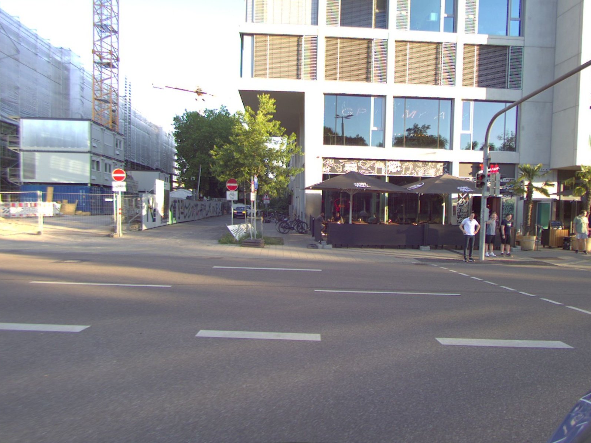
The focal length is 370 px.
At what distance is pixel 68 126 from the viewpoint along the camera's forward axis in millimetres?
33239

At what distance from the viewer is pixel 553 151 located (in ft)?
73.2

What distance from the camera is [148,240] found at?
671 inches

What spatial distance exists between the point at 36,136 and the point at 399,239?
33.6 metres

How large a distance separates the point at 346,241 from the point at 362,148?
7.70 meters

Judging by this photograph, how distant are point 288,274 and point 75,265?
570 cm

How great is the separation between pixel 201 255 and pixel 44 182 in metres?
31.8

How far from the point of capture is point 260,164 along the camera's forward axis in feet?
64.6

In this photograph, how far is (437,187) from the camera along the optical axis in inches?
667

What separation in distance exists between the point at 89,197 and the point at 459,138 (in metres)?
31.1

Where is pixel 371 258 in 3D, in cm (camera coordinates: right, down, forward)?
(280, 130, 1353)

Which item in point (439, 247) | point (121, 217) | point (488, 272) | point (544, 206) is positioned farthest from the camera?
point (544, 206)

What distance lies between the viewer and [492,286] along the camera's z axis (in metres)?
8.37

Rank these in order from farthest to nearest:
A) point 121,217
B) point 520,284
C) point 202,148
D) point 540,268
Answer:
point 202,148
point 121,217
point 540,268
point 520,284

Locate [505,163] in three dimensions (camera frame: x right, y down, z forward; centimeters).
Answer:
(1294, -344, 2250)

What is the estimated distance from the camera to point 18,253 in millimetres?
12319

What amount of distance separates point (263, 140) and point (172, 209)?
1494 centimetres

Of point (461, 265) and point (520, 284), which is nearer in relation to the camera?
point (520, 284)

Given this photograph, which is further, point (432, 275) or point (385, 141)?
point (385, 141)

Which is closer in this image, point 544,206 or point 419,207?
point 544,206

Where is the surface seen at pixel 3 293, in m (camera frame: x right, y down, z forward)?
(-5.03, 1.19, 6.35)

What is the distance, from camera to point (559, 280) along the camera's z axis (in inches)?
374

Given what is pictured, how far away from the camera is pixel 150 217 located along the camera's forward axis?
74.7ft
